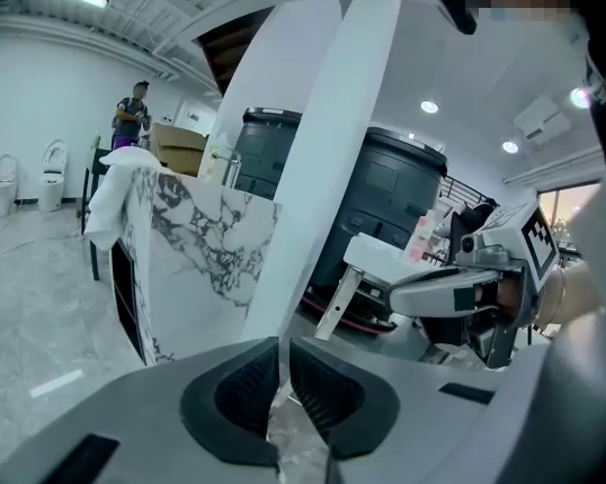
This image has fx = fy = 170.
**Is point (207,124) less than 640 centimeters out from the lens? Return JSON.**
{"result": true}

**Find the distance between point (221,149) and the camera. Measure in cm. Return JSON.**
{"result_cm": 63.2}

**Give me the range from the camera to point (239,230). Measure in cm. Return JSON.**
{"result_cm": 46.8}

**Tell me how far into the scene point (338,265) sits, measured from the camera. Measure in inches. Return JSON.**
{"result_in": 34.7}

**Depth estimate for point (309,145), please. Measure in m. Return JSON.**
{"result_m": 0.589}

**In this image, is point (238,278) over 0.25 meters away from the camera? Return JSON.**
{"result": true}

